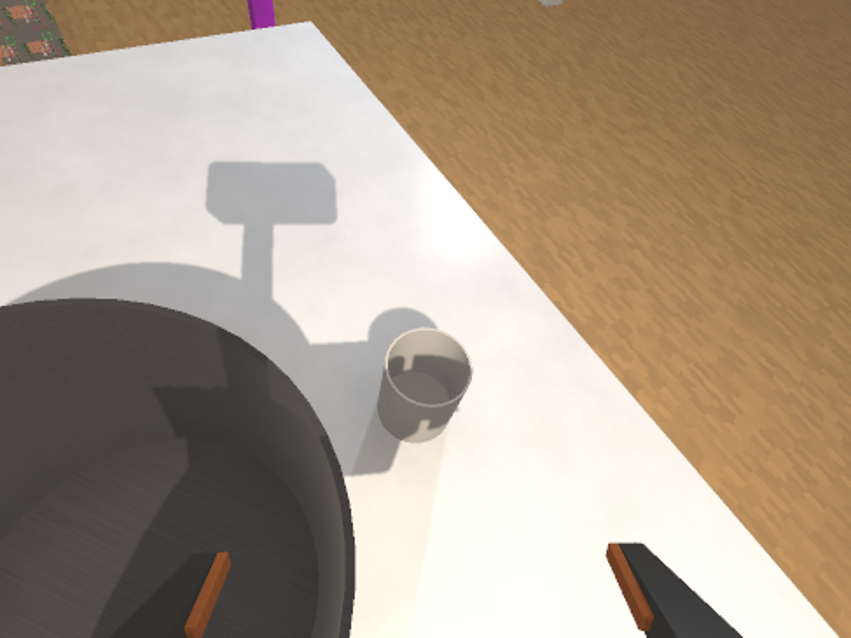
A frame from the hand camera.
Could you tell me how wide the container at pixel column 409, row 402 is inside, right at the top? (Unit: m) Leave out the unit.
0.05
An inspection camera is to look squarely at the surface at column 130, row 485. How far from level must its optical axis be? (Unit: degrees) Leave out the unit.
90
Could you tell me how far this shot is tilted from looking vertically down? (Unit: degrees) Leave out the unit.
34
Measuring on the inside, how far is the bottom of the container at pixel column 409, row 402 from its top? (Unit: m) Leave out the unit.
0.06
